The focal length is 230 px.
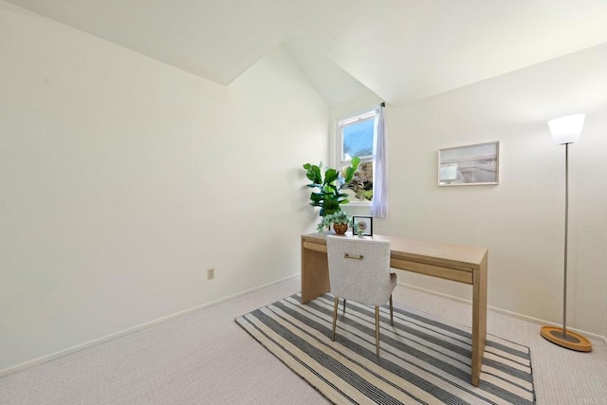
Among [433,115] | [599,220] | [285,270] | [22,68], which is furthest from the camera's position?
[285,270]

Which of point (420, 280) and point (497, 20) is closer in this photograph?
point (497, 20)

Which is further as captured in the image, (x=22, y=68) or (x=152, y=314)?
(x=152, y=314)

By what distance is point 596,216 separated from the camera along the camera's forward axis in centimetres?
179

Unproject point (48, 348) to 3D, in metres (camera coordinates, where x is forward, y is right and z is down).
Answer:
(1.57, -1.74, 1.00)

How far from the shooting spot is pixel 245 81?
2.61 meters

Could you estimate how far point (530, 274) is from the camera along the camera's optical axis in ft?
6.71

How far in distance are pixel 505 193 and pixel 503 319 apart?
1152mm

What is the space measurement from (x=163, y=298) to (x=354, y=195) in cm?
261

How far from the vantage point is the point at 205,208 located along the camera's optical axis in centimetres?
232

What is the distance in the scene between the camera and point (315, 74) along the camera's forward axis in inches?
127

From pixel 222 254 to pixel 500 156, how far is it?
9.53 ft

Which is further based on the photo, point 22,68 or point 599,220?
point 599,220

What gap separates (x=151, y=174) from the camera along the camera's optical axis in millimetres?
1977

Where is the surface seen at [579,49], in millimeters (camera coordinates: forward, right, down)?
(1804, 2174, -1201)

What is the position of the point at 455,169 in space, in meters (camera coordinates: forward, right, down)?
(2.41, 1.60, -0.35)

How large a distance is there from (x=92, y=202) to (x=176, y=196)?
581mm

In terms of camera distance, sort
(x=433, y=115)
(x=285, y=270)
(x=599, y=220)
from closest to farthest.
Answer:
(x=599, y=220) < (x=433, y=115) < (x=285, y=270)

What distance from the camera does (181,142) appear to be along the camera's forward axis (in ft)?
7.03

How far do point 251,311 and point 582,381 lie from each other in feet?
7.69

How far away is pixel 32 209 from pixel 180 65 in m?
1.56

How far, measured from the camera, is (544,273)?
198cm

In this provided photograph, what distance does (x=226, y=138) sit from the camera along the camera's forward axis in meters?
2.46
